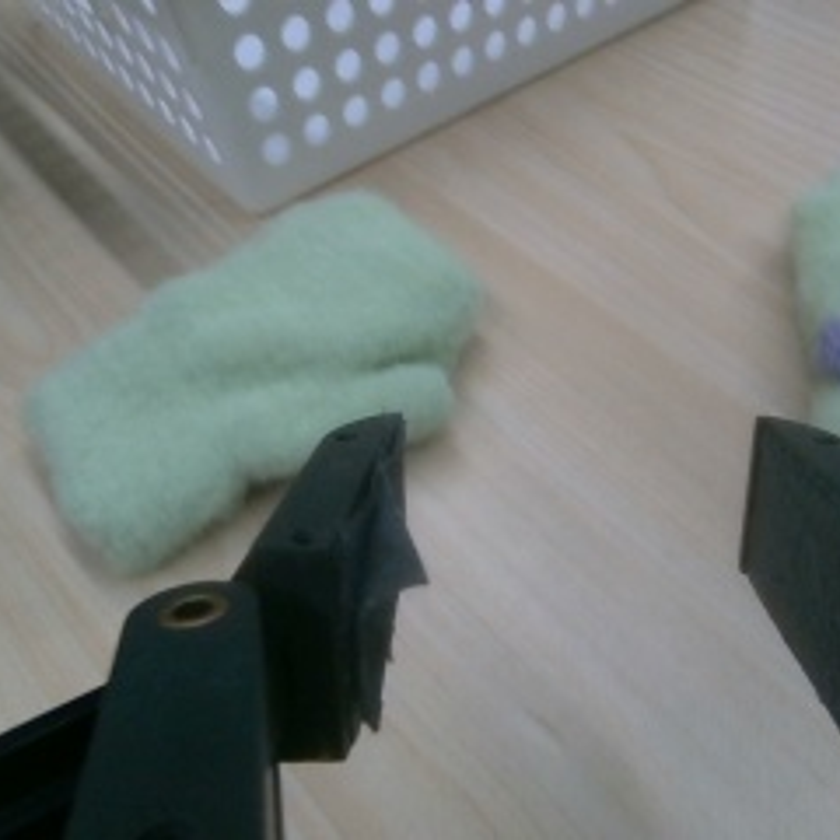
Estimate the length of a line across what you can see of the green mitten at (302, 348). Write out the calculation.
True span ~ 11.3 cm
Opposite edges: (50, 470), (466, 270)
Span in pixels = sqrt((466 - 50)**2 + (470 - 270)**2) = 462 px
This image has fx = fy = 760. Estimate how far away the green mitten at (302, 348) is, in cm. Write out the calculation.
Distance from the camera = focal length * true span / span in pixels = 760 * 11.3 / 462 = 18.6 cm
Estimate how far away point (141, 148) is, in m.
0.27
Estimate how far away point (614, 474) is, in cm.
19.0
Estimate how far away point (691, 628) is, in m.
0.17
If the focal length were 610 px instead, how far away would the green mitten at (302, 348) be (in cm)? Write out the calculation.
Distance from the camera = focal length * true span / span in pixels = 610 * 11.3 / 462 = 14.9 cm
